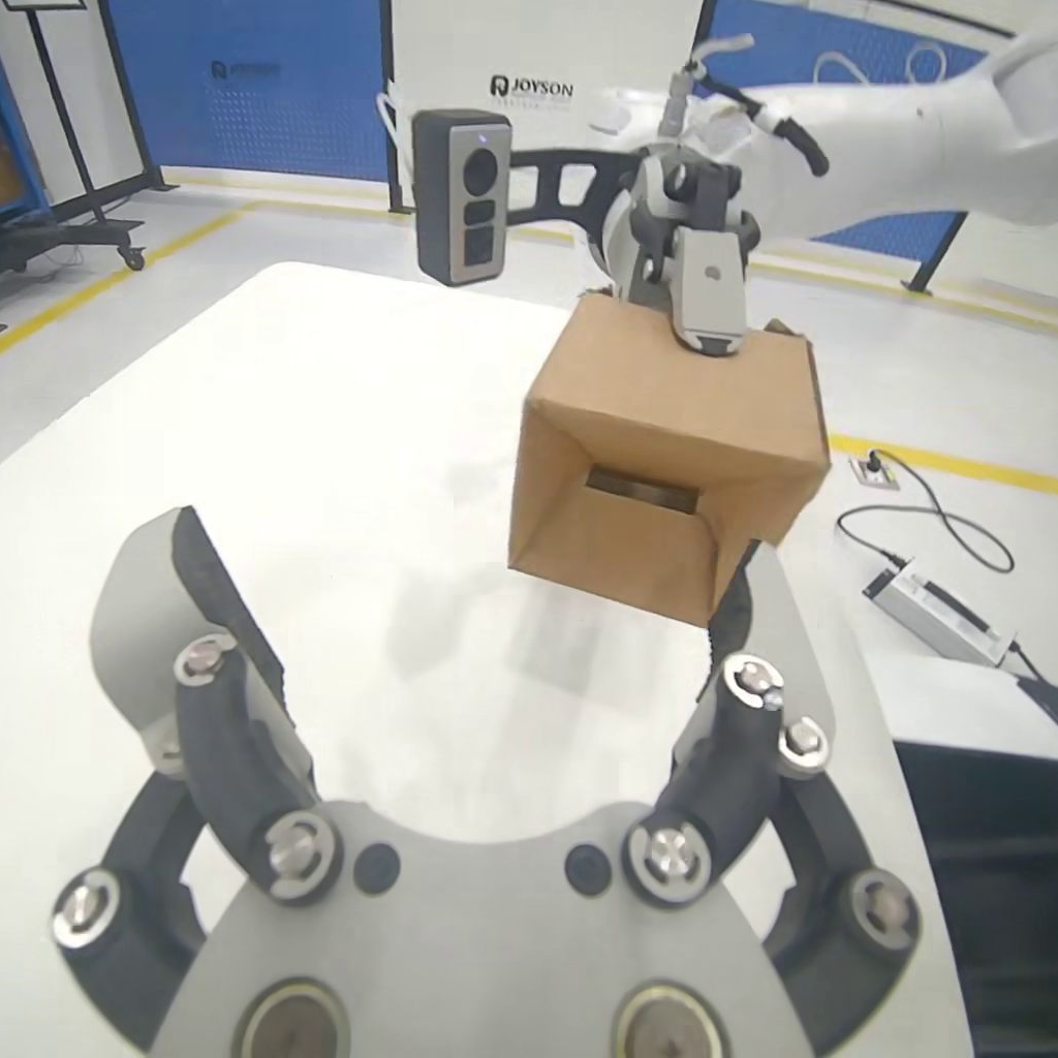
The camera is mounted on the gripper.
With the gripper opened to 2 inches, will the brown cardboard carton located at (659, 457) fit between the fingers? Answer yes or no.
No.
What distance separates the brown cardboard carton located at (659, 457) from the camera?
~5.7 inches.
